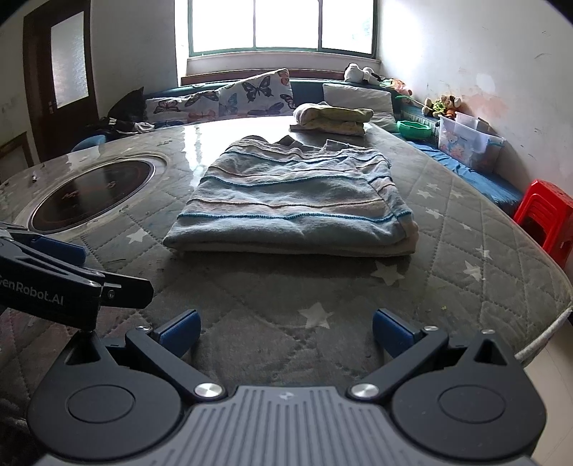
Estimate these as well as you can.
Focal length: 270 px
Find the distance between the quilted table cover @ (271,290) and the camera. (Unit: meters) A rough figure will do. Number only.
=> 0.18
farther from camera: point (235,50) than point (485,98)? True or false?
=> true
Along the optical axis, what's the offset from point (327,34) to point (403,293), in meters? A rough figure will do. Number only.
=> -2.06
